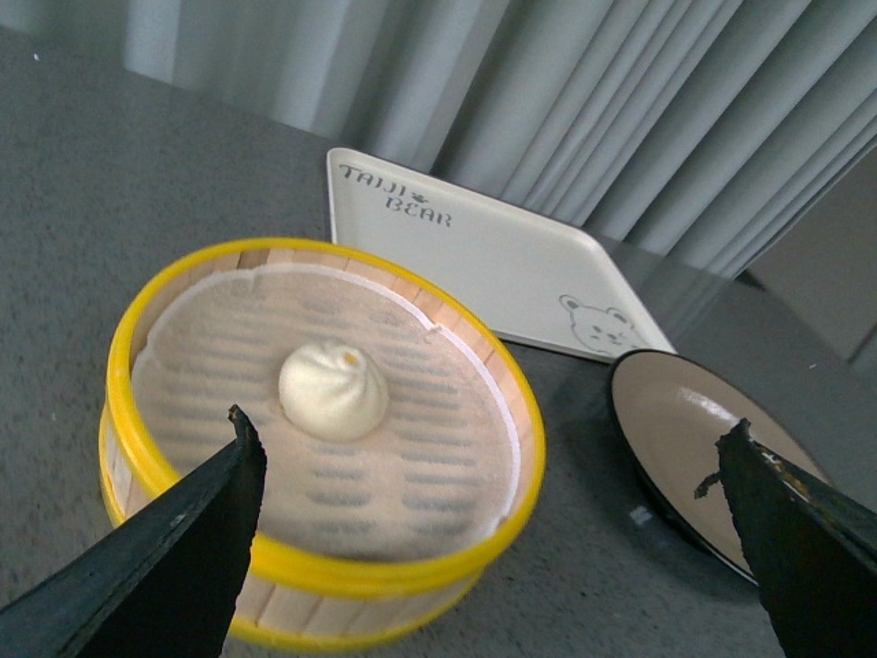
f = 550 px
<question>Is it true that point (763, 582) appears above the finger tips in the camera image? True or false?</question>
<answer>False.</answer>
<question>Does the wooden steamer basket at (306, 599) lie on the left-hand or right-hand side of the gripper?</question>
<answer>Should be left.</answer>
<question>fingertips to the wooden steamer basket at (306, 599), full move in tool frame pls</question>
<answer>The gripper should go 0.055 metres left, 0.106 metres down and 0.042 metres forward.</answer>
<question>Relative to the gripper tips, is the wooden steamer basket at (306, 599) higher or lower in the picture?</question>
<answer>In the picture, the wooden steamer basket at (306, 599) appears lower than the gripper tips.</answer>
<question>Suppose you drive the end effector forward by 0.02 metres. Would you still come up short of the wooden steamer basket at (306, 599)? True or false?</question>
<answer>True.</answer>
